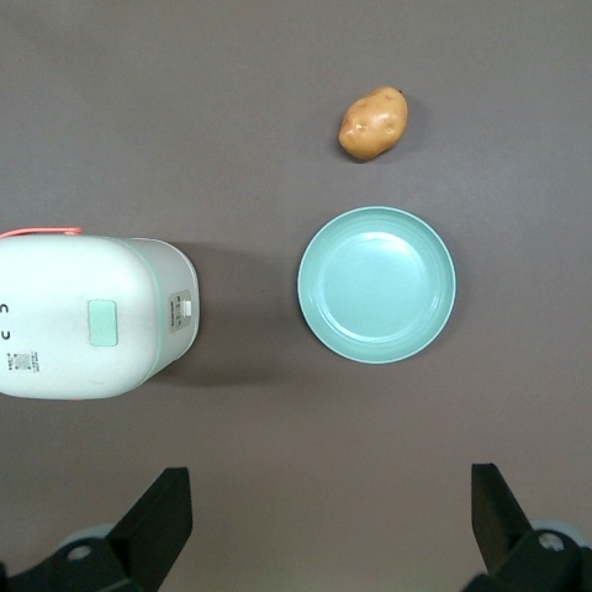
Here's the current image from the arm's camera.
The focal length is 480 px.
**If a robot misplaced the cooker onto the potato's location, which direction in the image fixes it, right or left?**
Left.

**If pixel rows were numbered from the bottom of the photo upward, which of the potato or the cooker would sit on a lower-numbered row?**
The cooker.

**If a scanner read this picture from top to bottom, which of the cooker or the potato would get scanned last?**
The cooker.

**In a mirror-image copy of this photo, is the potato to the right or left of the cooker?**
Left.

